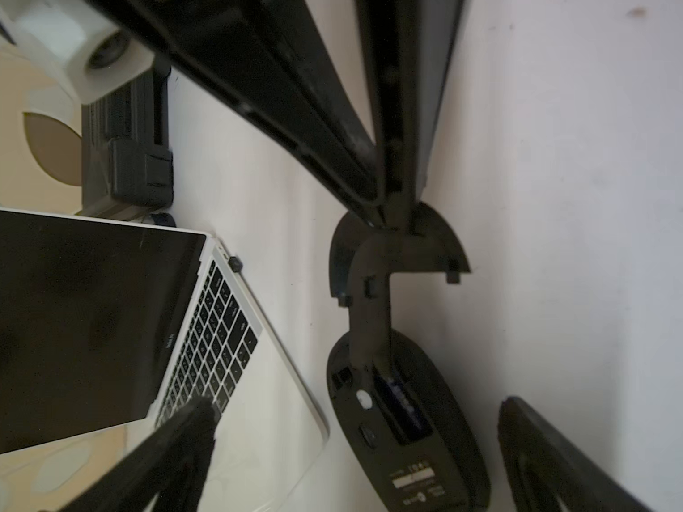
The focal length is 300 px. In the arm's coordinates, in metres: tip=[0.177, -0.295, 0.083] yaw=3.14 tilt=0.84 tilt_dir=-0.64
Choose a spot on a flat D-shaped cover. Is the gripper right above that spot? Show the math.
Flat D-shaped cover: at (398, 253)
Going straight down, the gripper lands at: (455, 350)
Gap right in the image: about 0.003 m
Gap up in the image: about 0.046 m
Image right, in the arm's axes = (cos(yaw), sin(yaw)) = (cos(3.14), sin(3.14)) = (-1.000, 0.002)
Image up, in the arm's axes = (-sin(yaw), cos(yaw)) = (-0.002, -1.000)
Move = gap right * image right + gap up * image up = 0.003 * (-1.000, 0.002) + 0.046 * (-0.002, -1.000) = (-0.003, -0.046) m
Target = tip + move = (0.177, -0.295) + (-0.003, -0.046) = (0.174, -0.341) m
Distance to move = sqrt((-0.003)^2 + (-0.046)^2) = 0.046 m
Lined up (within 0.02 m)? 0.046 >= 0.02, so no
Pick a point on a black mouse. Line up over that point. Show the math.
Black mouse: at (398, 416)
Going straight down, the gripper lands at: (455, 350)
Gap right in the image: about -0.014 m
Gap up in the image: about -0.025 m
Image right, in the arm's axes = (cos(yaw), sin(yaw)) = (cos(3.14), sin(3.14)) = (-1.000, 0.002)
Image up, in the arm's axes = (-sin(yaw), cos(yaw)) = (-0.002, -1.000)
Move = gap right * image right + gap up * image up = -0.014 * (-1.000, 0.002) + (-0.025) * (-0.002, -1.000) = (0.014, 0.025) m
Target = tip + move = (0.177, -0.295) + (0.014, 0.025) = (0.191, -0.270) m
Distance to move = sqrt(0.014^2 + 0.025^2) = 0.029 m
Lined up before moving (within 0.02 m)? 0.029 >= 0.02, so no
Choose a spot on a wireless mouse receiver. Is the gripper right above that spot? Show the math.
Wireless mouse receiver: at (235, 262)
Going straight down, the gripper lands at: (455, 350)
Gap right in the image: about -0.197 m
Gap up in the image: about 0.032 m
Image right, in the arm's axes = (cos(yaw), sin(yaw)) = (cos(3.14), sin(3.14)) = (-1.000, 0.002)
Image up, in the arm's axes = (-sin(yaw), cos(yaw)) = (-0.002, -1.000)
Move = gap right * image right + gap up * image up = -0.197 * (-1.000, 0.002) + 0.032 * (-0.002, -1.000) = (0.197, -0.032) m
Target = tip + move = (0.177, -0.295) + (0.197, -0.032) = (0.374, -0.327) m
Distance to move = sqrt(0.197^2 + (-0.032)^2) = 0.200 m
Lined up (within 0.02 m)? 0.200 >= 0.02, so no
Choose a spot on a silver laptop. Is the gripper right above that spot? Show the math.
Silver laptop: at (255, 416)
Going straight down, the gripper lands at: (455, 350)
Gap right in the image: about -0.170 m
Gap up in the image: about -0.089 m
Image right, in the arm's axes = (cos(yaw), sin(yaw)) = (cos(3.14), sin(3.14)) = (-1.000, 0.002)
Image up, in the arm's axes = (-sin(yaw), cos(yaw)) = (-0.002, -1.000)
Move = gap right * image right + gap up * image up = -0.170 * (-1.000, 0.002) + (-0.089) * (-0.002, -1.000) = (0.170, 0.089) m
Target = tip + move = (0.177, -0.295) + (0.170, 0.089) = (0.347, -0.206) m
Distance to move = sqrt(0.170^2 + 0.089^2) = 0.192 m
Lined up (within 0.02 m)? 0.192 >= 0.02, so no
